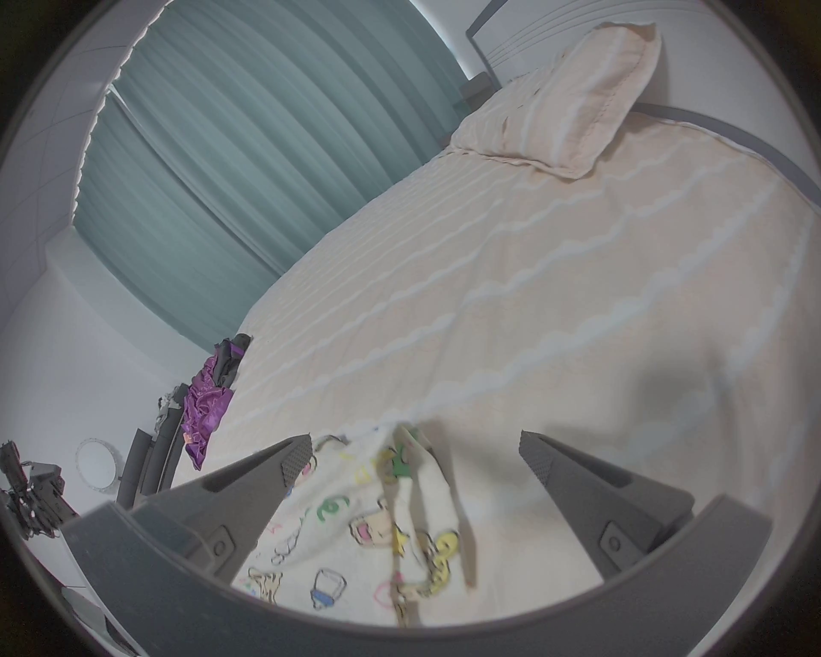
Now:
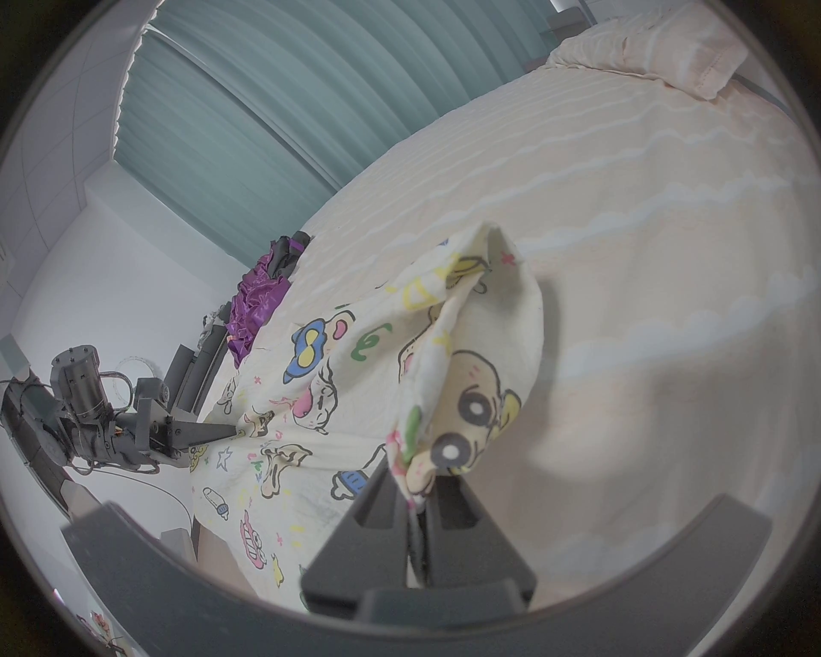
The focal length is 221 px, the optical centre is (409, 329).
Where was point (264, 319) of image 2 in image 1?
[214, 426]
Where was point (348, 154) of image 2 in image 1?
[285, 238]
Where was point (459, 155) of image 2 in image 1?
[346, 291]
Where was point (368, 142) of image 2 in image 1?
[303, 225]
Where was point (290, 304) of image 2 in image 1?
[235, 418]
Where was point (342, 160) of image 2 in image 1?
[281, 243]
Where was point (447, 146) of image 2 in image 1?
[346, 268]
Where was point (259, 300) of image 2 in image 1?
[208, 406]
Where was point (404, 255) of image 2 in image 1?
[294, 411]
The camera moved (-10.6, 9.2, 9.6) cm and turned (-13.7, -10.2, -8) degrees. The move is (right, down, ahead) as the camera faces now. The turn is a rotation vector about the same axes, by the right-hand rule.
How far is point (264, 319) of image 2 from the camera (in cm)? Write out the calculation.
In image 1: (214, 426)
Lens distortion: too large to triangulate
Depth by eye ≈ 47.7 cm
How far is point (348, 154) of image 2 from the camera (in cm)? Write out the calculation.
In image 1: (285, 238)
Lens distortion: too large to triangulate
Depth by eye ≈ 116.3 cm
